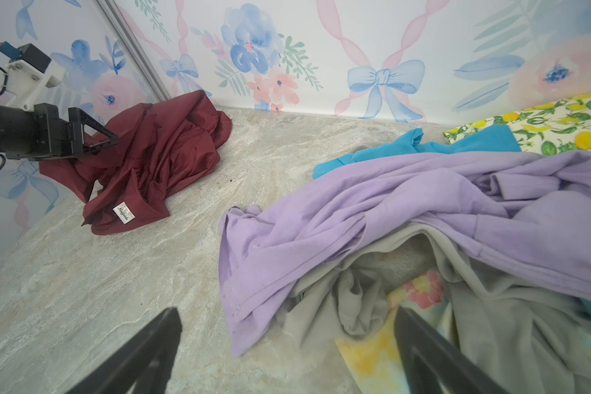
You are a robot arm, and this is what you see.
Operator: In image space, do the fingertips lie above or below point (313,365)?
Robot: The fingertips appear above point (313,365) in the 2D image.
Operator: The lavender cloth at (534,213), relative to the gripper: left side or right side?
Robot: Right, I think.
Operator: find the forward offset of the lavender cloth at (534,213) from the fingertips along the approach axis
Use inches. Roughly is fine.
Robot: 4 in forward.
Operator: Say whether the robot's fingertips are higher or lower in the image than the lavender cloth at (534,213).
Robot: In the image, the robot's fingertips appear lower than the lavender cloth at (534,213).
